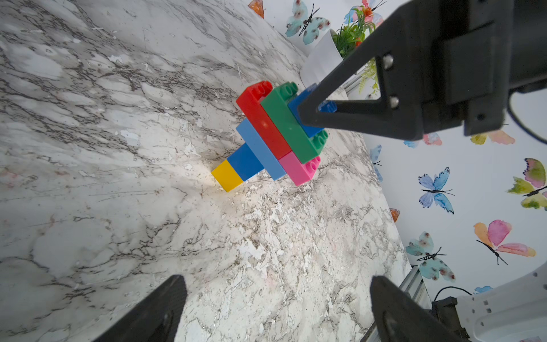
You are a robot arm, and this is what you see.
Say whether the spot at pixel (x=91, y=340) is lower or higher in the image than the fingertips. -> Lower.
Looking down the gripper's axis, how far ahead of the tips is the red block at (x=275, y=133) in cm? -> Approximately 9.8 cm.
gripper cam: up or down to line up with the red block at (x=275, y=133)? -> Up.
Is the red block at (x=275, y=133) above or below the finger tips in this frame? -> Above.
